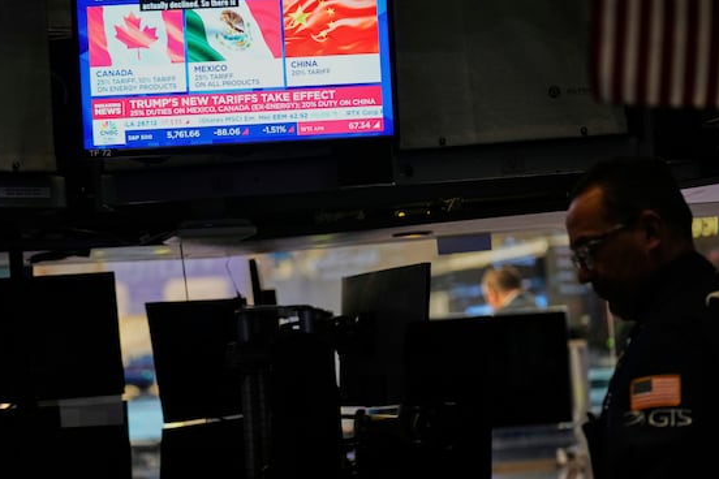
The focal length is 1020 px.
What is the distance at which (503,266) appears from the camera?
8.23 meters

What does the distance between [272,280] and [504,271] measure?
4.57 metres

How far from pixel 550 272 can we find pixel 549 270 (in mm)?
24

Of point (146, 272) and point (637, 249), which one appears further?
point (146, 272)

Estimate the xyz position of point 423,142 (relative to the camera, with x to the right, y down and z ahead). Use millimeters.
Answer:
(184, -277, 2911)

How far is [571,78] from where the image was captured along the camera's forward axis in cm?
292

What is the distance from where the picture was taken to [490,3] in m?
2.92

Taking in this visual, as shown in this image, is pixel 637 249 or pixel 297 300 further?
pixel 297 300

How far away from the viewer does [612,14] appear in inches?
56.4

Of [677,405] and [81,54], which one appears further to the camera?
[81,54]

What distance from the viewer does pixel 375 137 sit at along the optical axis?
2866mm

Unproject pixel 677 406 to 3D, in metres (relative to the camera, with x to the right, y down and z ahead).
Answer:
(0.54, 0.28, 1.72)

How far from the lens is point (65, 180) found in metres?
3.05

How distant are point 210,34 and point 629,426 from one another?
1.68m

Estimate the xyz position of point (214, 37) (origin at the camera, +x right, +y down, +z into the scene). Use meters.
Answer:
(-0.41, -0.57, 2.87)

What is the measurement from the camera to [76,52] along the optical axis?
2.87 m

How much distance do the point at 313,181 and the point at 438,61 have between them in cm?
50

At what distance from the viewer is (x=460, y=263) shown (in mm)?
7966

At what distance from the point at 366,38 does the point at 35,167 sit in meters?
1.00

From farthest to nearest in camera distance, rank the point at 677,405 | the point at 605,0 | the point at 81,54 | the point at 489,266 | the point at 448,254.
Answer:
the point at 489,266
the point at 448,254
the point at 81,54
the point at 677,405
the point at 605,0

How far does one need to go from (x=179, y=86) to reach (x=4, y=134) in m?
0.51

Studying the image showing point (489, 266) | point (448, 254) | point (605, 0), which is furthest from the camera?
point (489, 266)

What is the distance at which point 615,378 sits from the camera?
6.23 ft
